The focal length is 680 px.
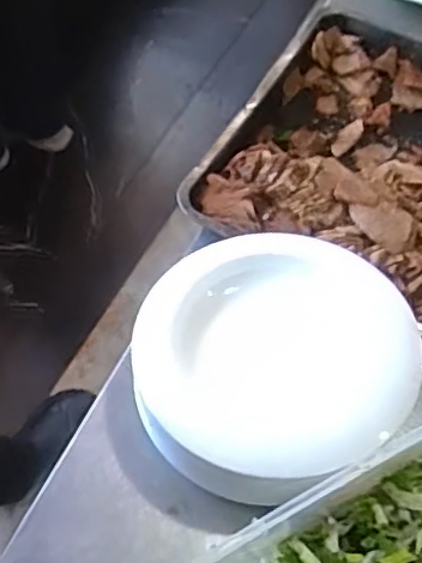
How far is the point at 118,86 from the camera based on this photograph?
2130mm

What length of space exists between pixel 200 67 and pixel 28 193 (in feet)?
2.531

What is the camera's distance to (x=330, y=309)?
2.073ft

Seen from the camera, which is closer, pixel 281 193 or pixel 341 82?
pixel 281 193

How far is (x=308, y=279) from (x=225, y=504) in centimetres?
22.2

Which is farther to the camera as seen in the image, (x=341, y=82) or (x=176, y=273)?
(x=341, y=82)

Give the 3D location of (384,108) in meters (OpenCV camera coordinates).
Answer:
(0.219, -0.221, 0.905)

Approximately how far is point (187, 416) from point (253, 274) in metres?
0.147

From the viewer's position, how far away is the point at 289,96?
92.5cm

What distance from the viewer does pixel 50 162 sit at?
1918mm

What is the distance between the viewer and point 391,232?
729 mm

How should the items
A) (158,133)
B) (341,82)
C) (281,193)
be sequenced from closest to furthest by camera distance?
(281,193) → (341,82) → (158,133)

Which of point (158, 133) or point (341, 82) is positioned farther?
point (158, 133)

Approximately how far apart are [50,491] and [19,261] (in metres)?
1.132

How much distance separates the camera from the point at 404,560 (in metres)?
0.556

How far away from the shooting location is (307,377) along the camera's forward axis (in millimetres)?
621

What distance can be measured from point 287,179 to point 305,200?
0.033 metres

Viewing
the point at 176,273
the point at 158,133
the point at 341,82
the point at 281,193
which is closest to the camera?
the point at 176,273

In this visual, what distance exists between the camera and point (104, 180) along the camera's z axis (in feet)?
6.242

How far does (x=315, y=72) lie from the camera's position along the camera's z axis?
935mm

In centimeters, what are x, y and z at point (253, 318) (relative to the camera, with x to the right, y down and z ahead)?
(3.9, 3.5, 64.1)

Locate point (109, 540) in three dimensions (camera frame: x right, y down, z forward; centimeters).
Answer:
(-9.4, 24.0, 61.0)

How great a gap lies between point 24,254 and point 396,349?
1.262 metres
